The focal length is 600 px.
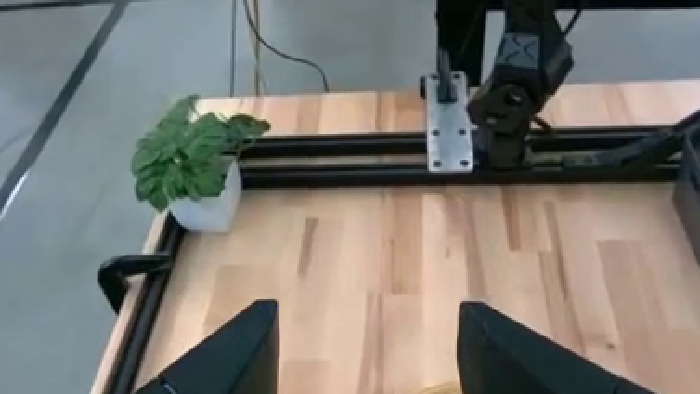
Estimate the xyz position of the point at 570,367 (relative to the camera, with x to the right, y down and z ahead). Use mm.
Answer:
(29, 22, 80)

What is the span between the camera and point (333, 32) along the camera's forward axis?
2.498m

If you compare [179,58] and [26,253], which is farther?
[179,58]

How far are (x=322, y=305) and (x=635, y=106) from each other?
0.463 metres

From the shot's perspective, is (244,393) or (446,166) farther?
(446,166)

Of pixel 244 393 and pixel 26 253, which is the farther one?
pixel 26 253

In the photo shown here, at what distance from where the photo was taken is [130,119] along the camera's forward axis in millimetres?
2239

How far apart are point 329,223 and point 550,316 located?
24.9 centimetres

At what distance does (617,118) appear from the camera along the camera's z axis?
748 millimetres

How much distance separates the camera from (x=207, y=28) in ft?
8.669

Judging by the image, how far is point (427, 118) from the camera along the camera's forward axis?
75.4 centimetres

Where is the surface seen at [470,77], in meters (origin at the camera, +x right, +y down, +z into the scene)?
(0.186, -0.186, 0.958)

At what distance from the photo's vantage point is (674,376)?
1.711ft

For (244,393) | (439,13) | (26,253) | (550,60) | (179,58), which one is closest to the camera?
(244,393)

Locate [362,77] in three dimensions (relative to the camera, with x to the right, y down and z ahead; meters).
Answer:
(0.044, -0.443, 2.261)

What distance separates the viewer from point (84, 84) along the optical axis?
2436 millimetres

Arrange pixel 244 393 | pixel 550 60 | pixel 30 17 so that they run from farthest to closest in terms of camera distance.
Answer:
pixel 30 17
pixel 550 60
pixel 244 393

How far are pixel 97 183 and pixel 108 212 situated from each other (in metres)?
0.167

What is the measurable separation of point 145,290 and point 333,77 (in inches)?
69.12

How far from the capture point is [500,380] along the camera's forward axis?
0.086m

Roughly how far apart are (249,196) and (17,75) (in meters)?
2.321

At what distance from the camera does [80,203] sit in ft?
6.368

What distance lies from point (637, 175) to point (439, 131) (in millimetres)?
222
